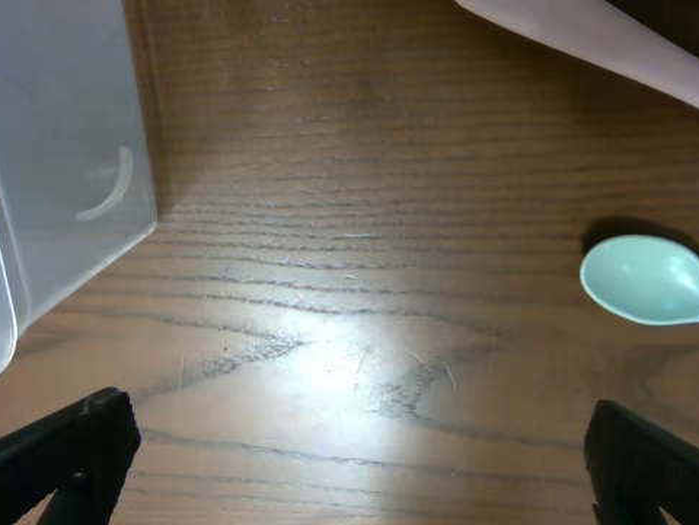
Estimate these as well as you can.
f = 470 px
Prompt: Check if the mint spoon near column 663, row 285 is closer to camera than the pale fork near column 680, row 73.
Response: No.

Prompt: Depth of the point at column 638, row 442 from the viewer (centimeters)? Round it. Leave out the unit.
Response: 8

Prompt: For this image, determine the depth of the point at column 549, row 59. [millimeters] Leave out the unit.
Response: 162

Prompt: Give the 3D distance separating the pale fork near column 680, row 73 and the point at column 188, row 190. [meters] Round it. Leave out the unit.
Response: 0.18

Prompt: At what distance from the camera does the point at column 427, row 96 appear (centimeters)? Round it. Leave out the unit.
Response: 17

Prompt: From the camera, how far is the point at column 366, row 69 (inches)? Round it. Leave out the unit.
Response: 7

